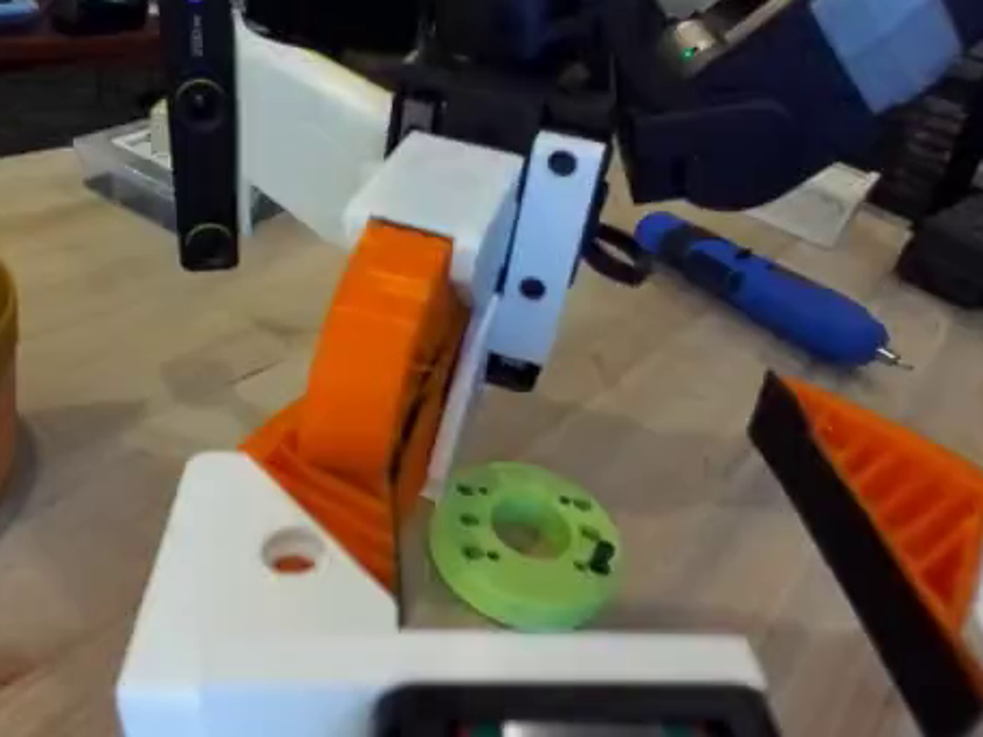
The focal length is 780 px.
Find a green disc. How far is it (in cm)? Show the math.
Position in the image: (522, 533)
Endpoints: (440, 505), (613, 591)
Apparent size = sqrt((613 - 440)^2 + (591 - 505)^2) = 193 px
Physical size ≈ 8.2 cm
Depth = focal length * physical size / apparent size = 780 * 8.2 / 193 = 33.1 cm
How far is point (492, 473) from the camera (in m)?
0.38
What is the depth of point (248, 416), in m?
0.41
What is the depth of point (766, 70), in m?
0.24
